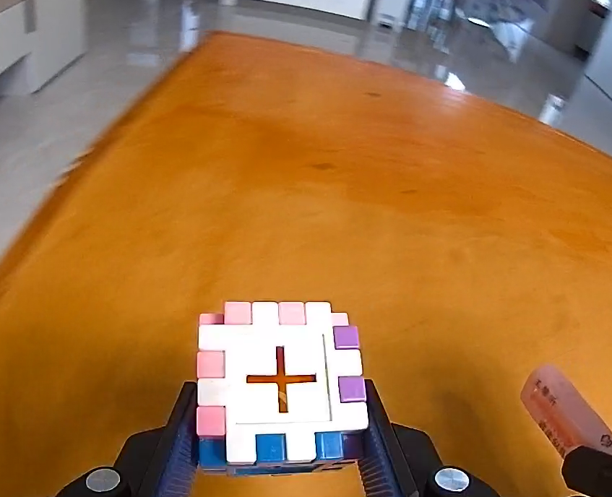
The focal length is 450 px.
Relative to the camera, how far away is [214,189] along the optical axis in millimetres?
305

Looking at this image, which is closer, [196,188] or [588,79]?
[196,188]

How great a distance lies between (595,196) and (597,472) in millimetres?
455

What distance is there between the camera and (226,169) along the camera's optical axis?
1.064ft

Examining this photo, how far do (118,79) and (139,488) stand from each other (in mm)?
1554

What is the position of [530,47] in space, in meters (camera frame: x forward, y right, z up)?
(3.641, 2.196, 2.011)

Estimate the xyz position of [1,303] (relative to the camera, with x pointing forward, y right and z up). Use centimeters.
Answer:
(20.2, -16.6, -2.6)

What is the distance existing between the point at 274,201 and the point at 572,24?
5.041 metres

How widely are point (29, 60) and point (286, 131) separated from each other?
3.961 feet

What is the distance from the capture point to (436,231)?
0.324 m

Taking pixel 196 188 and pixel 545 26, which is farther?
pixel 545 26

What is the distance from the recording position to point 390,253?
11.57 inches

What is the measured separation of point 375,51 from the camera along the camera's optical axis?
2.122 metres

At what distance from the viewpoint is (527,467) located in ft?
0.649

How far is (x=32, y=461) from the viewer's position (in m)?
0.149

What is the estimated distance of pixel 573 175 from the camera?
0.486 meters

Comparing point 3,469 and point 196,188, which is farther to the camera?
point 196,188

